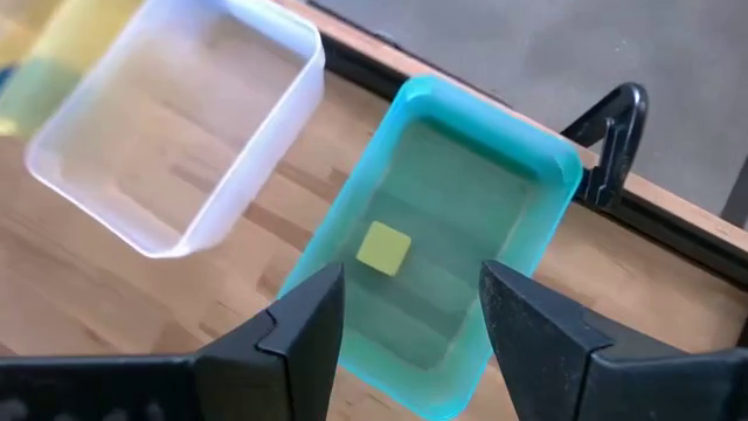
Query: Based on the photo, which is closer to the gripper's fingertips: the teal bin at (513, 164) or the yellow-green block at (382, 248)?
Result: yellow-green block
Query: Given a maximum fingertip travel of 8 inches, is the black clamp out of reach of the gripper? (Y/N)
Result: Y.
